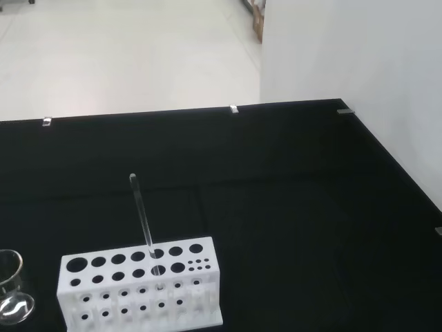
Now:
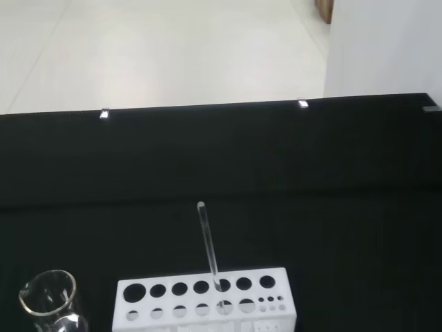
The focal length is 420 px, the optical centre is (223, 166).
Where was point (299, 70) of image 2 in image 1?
[239, 87]
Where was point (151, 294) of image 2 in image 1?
[92, 264]
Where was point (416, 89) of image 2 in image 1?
[333, 95]
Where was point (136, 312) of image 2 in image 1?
[79, 280]
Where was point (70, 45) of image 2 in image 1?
[12, 67]
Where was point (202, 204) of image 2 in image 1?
[133, 174]
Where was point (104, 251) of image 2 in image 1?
[49, 240]
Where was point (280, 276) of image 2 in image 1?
[207, 243]
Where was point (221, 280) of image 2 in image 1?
[155, 250]
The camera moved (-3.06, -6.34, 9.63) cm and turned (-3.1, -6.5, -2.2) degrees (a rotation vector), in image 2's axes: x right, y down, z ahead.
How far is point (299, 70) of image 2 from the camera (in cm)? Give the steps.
Same point in image 1: (239, 87)
Lens distortion: small
With the camera's turn undone = (239, 87) rotated by (3.1, 6.5, 2.2) degrees = (291, 64)
Shift in x = 291 − 299 = -8 px, too small to triangulate
Estimated depth ≈ 269.6 cm
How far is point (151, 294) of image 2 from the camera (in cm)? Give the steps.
Same point in image 1: (92, 264)
Lens distortion: small
With the camera's turn undone = (92, 264) rotated by (3.1, 6.5, 2.2) degrees = (141, 234)
Shift in y = 234 − 294 = -60 px
Pixels from centre = 234 − 166 = 68 px
Depth = (focal length × move down − pixels from centre × move ahead) ÷ shift = (420 × (-6.34) − 68 × 9.63) ÷ (-60) = (-2662.8 − 654.84) ÷ (-60) = -3317.64 ÷ (-60) = 55.3 cm
